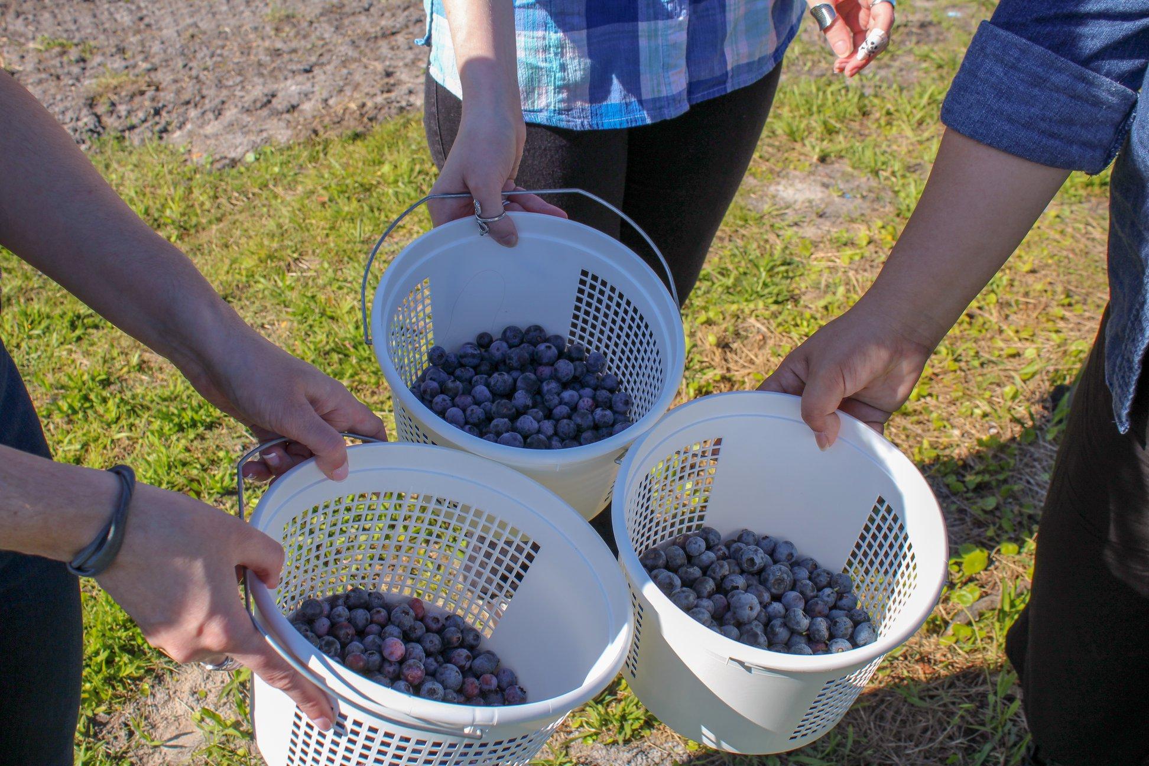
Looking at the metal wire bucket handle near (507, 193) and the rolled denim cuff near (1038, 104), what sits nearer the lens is the rolled denim cuff.
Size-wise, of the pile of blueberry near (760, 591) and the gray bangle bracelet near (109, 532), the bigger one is the pile of blueberry.
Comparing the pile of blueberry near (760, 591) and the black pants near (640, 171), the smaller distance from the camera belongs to the pile of blueberry.
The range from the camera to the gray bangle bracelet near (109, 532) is 653 mm.
